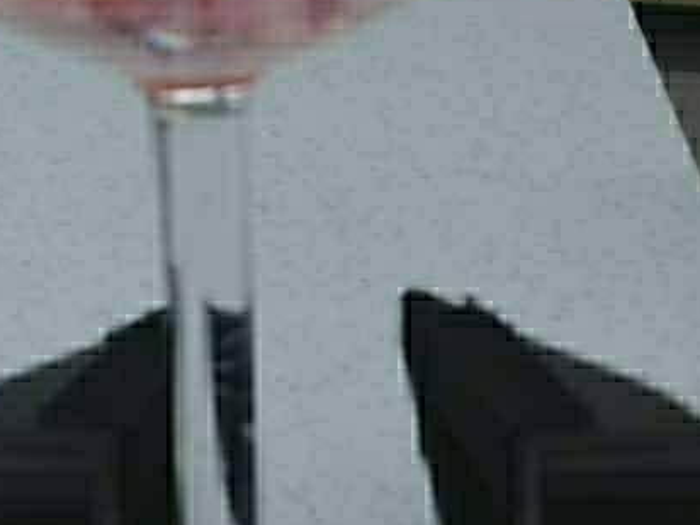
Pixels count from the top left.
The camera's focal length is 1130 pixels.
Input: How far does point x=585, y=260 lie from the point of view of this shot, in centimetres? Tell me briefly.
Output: Seen from the camera, point x=585, y=260 lies at a depth of 27.7 cm.
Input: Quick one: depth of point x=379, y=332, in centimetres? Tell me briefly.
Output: The range from the camera to point x=379, y=332 is 24.9 cm.
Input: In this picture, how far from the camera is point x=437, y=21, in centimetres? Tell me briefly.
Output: The distance between the lens and point x=437, y=21 is 44.5 cm.
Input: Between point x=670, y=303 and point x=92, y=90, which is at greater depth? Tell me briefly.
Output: For point x=670, y=303 versus point x=92, y=90, the deeper object is point x=92, y=90.
